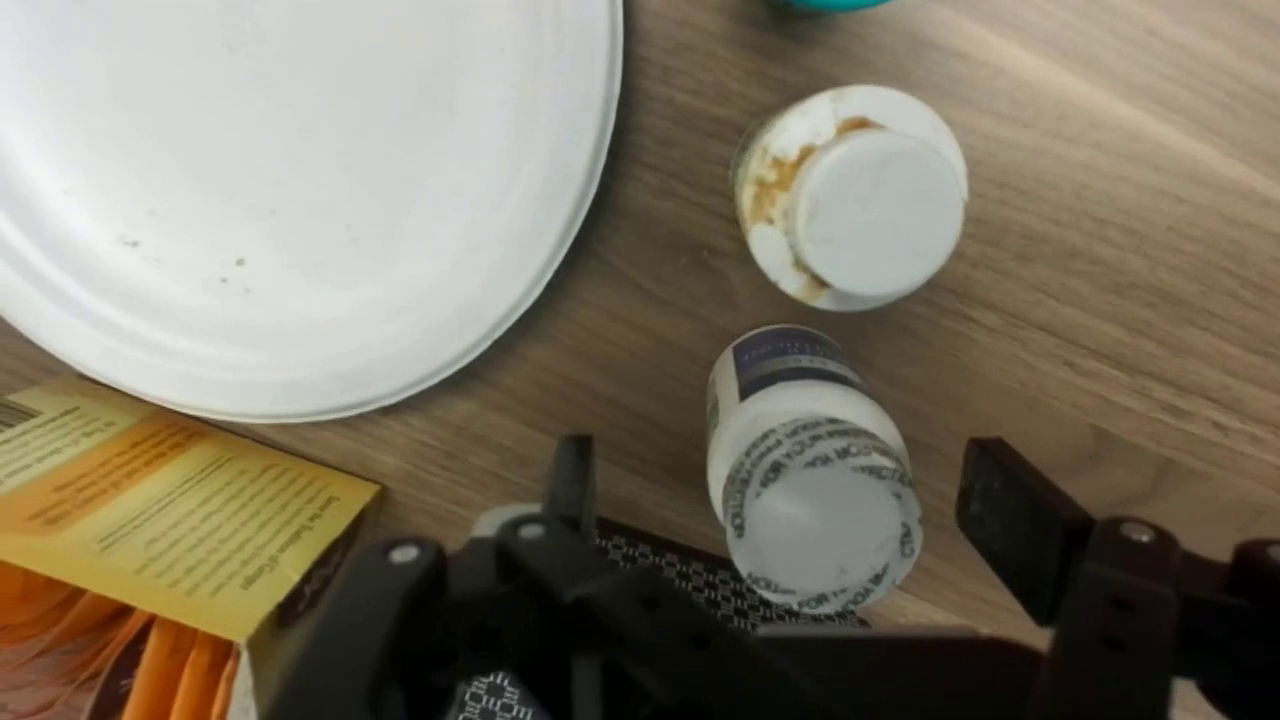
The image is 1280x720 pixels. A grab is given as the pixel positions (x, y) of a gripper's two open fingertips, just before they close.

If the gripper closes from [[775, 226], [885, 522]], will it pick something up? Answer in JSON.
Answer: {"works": false, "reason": "blocked"}

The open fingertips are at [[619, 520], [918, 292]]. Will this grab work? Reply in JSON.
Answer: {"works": false, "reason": "blocked"}

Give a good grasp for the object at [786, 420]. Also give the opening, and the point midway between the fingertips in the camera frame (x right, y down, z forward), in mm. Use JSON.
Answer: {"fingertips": [[671, 495], [944, 418]], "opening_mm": 66, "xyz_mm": [38, 23, 175]}

